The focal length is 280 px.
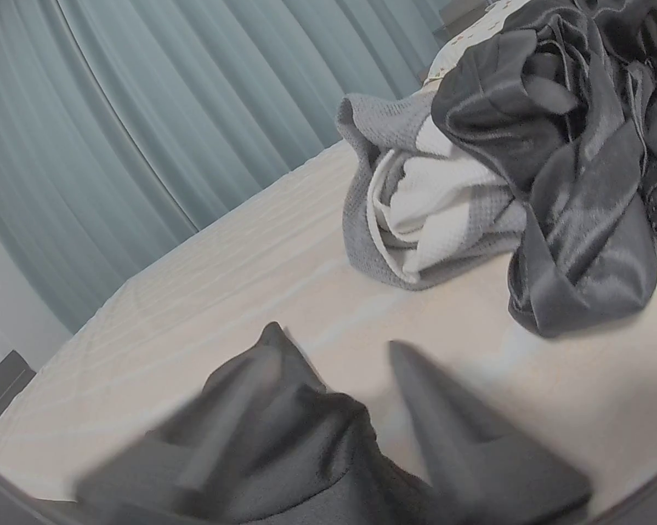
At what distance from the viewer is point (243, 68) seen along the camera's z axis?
41.77 inches

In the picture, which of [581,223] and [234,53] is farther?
[234,53]

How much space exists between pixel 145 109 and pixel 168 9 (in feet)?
1.674

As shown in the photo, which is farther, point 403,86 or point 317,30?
point 403,86

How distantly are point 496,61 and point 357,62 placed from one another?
4.135 feet

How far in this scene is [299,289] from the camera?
25.3 cm

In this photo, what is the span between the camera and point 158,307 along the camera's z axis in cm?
48.3

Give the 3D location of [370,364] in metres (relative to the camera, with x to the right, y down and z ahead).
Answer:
(0.021, 0.053, 0.147)

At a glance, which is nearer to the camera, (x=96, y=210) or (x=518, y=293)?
(x=518, y=293)

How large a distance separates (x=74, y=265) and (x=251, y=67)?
1717mm

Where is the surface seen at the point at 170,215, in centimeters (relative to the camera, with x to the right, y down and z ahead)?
(-84.9, -22.4, 138.9)

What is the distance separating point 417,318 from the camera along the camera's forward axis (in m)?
0.152

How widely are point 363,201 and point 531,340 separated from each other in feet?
0.443

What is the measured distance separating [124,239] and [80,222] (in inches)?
13.13

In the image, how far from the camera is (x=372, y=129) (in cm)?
17.2

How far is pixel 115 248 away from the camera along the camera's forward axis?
4.846ft

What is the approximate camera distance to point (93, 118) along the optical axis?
1102mm

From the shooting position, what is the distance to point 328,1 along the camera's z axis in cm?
92.8

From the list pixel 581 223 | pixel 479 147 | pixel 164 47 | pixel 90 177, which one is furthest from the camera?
pixel 90 177

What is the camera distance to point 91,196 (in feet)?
4.292

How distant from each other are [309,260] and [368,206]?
0.132m

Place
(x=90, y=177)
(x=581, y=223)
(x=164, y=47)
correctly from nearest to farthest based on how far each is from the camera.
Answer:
(x=581, y=223) < (x=164, y=47) < (x=90, y=177)

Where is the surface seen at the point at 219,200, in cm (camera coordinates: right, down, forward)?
(-55.8, -30.2, 136.3)
